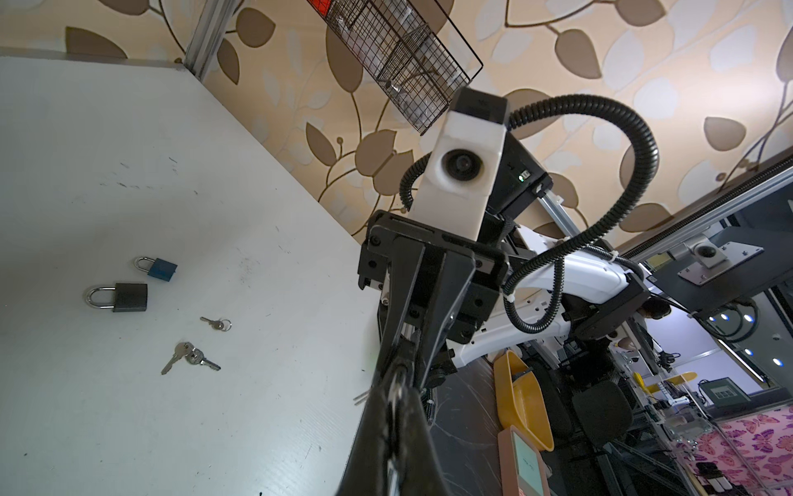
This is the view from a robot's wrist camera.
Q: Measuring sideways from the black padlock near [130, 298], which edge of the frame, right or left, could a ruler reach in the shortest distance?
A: Left
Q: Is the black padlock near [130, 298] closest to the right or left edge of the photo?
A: Left
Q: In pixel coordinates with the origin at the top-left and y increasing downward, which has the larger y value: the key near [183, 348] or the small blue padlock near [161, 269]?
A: The key
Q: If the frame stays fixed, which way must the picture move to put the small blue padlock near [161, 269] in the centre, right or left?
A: Right
